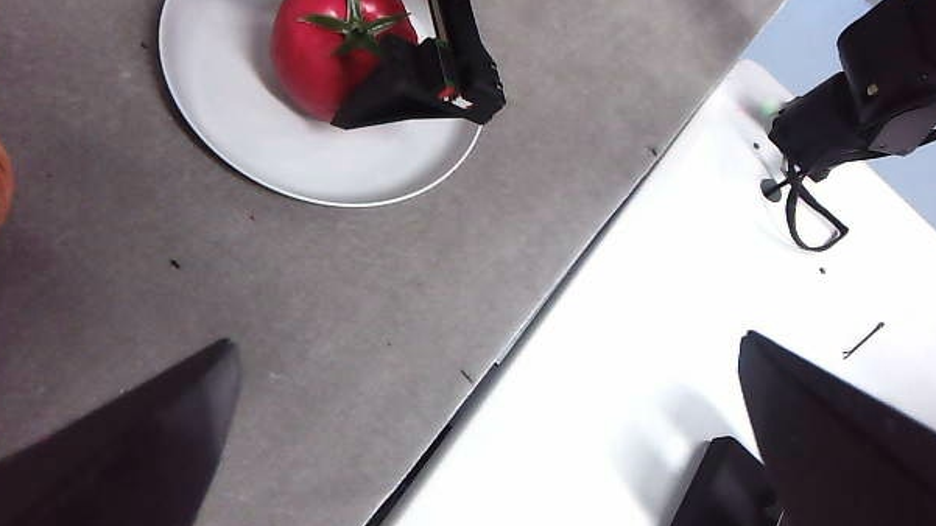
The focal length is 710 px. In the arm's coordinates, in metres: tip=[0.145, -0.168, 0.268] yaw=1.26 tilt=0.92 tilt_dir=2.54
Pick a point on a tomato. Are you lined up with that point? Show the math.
Tomato: pixel (332, 21)
Where the gripper would land if it went straight down: (302, 497)
Error right in the image ~ -0.023 m (measured parallel to the ground, though from here the point appears right of the landing spot)
Error up in the image ~ 0.209 m
Image right, in the arm's axes = (cos(yaw), sin(yaw)) = (cos(1.26), sin(1.26)) = (0.306, 0.952)
Image up, in the arm's axes = (-sin(yaw), cos(yaw)) = (-0.952, 0.306)
Move = error right * image right + error up * image up = -0.023 * (0.306, 0.952) + 0.209 * (-0.952, 0.306) = (-0.206, 0.042) m
Target = tip + move = (0.145, -0.168) + (-0.206, 0.042) = (-0.061, -0.126) m
Length of the move = sqrt((-0.206)**2 + 0.042**2) = 0.210 m
Lined up (within 0.02 m)? 0.210 >= 0.02, so no
